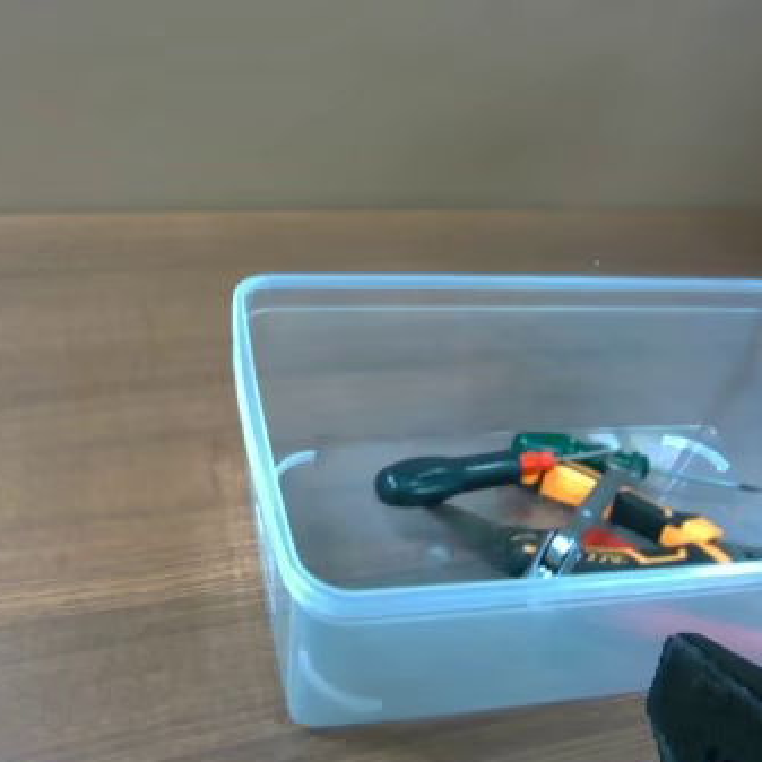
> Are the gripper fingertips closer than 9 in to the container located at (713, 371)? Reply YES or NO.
NO
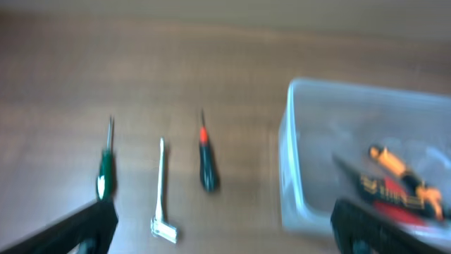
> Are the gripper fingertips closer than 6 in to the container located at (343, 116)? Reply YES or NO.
NO
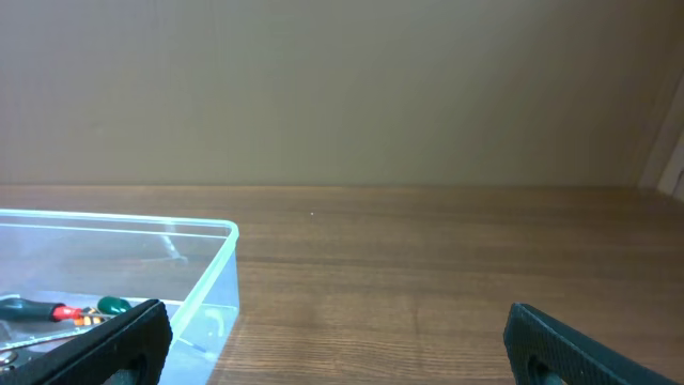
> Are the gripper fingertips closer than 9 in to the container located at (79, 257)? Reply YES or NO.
NO
